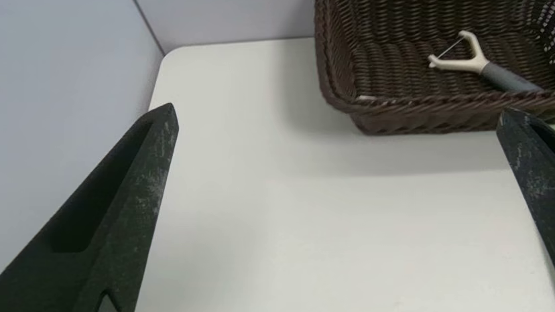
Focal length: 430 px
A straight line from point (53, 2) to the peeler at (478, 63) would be 430 millimeters long.
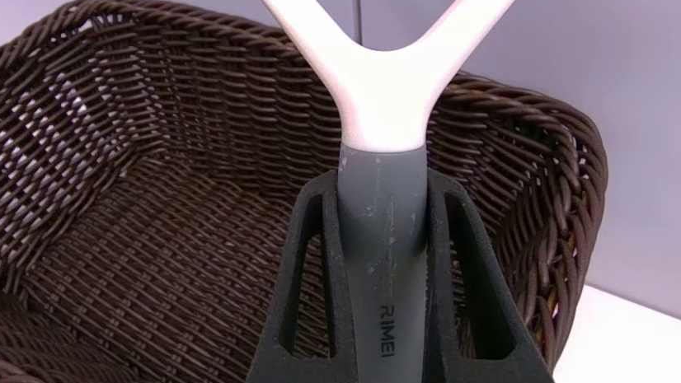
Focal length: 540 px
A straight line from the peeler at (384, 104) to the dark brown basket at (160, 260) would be 225 millimeters long.
